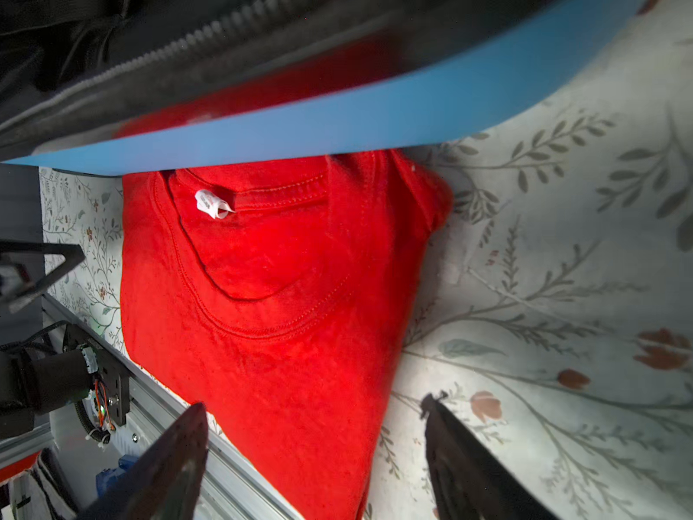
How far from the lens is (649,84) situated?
9.6 centimetres

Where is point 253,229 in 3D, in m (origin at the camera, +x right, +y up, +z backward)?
(-0.053, 0.016, -0.158)

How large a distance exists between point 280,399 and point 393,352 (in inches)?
2.81

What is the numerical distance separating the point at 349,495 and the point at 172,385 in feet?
0.509

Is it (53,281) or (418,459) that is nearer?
(418,459)

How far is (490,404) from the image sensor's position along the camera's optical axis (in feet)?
0.417

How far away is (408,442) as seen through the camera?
14.7cm

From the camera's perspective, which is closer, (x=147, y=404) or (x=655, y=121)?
(x=655, y=121)

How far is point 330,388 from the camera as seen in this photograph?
13.9cm

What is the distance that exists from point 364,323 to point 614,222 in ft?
0.297

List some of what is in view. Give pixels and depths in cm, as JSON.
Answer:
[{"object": "white neck tag", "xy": [212, 204], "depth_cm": 16.6}, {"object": "red shirt", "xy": [277, 315], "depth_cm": 15.4}]

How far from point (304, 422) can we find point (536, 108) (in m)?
0.160

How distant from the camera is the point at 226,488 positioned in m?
0.233

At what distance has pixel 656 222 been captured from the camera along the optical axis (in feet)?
0.322

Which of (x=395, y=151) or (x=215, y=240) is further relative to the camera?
(x=215, y=240)

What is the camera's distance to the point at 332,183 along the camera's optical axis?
0.122 metres

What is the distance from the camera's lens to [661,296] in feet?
0.327

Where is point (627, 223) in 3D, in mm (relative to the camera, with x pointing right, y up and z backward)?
(88, 11, -102)
